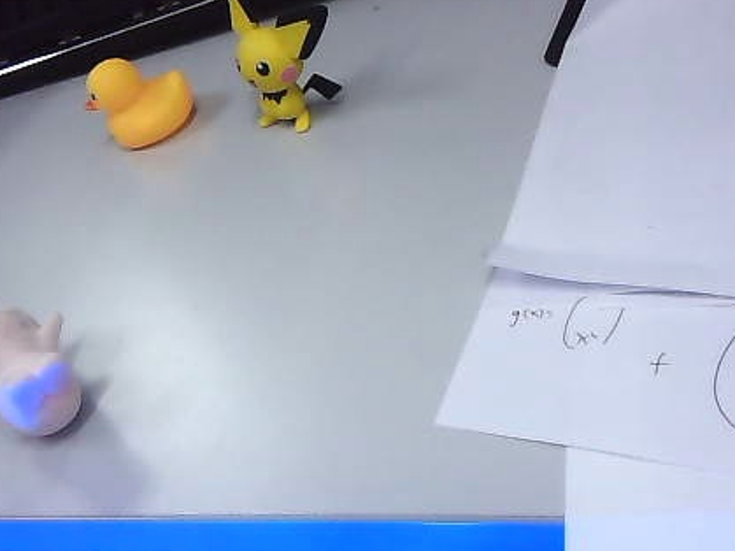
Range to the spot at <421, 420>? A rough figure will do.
0.24 meters
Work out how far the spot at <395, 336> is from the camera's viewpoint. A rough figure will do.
0.27 meters
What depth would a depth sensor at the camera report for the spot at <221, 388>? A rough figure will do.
0.28 meters
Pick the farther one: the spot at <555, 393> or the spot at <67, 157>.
the spot at <67, 157>
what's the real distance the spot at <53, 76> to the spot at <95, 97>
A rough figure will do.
0.13 meters
